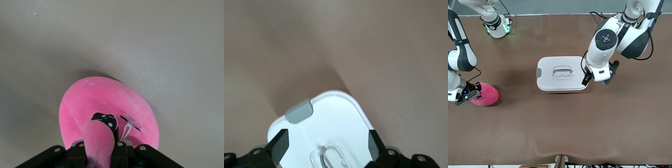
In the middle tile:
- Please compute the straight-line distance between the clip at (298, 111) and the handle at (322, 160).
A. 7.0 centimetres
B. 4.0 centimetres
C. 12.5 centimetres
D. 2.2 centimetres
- C
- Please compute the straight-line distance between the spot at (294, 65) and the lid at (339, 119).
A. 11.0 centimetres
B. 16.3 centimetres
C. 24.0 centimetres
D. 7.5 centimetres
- C
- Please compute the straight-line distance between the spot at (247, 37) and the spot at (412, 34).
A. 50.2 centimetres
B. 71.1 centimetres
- A
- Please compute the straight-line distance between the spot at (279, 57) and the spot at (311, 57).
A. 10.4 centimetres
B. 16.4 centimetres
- A
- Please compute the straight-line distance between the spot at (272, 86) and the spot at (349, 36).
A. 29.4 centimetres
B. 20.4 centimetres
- A
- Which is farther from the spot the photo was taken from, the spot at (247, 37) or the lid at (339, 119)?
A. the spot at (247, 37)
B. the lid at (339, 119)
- A
